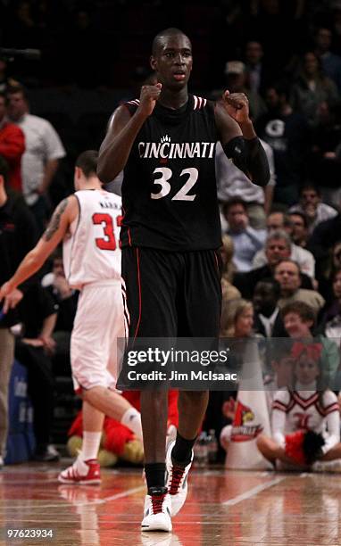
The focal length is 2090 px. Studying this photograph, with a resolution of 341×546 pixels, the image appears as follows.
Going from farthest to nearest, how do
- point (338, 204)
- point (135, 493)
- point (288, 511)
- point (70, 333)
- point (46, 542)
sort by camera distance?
point (338, 204)
point (70, 333)
point (135, 493)
point (288, 511)
point (46, 542)

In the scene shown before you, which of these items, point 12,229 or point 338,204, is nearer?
point 12,229

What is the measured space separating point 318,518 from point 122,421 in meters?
4.15

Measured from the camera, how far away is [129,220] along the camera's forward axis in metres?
10.1

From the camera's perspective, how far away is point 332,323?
1807cm

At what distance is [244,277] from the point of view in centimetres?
2075

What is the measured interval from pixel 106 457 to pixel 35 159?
8334 mm

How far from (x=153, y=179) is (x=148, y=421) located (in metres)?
1.19

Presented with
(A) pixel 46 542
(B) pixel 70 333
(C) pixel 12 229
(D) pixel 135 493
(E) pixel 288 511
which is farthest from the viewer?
(B) pixel 70 333

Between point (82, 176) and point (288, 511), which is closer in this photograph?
point (288, 511)

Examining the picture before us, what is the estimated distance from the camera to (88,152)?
1479cm

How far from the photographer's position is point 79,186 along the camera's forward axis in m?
15.1

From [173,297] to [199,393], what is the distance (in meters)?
0.55

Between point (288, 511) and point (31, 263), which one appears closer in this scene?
point (288, 511)

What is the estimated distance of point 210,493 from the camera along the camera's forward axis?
13.4 meters

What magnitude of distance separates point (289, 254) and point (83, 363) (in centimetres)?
621

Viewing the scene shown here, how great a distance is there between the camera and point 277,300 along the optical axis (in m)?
19.2

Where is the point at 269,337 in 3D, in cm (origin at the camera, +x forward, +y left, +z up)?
(1818, -86, -56)

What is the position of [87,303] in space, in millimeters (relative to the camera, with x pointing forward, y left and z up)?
(14758, 590, -218)

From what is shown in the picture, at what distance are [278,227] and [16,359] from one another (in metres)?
3.59

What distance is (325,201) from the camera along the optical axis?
82.2 ft

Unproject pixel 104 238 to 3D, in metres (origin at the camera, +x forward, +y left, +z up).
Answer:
(14.80, 0.46, 0.24)

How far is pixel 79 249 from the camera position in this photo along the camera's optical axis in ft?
48.5
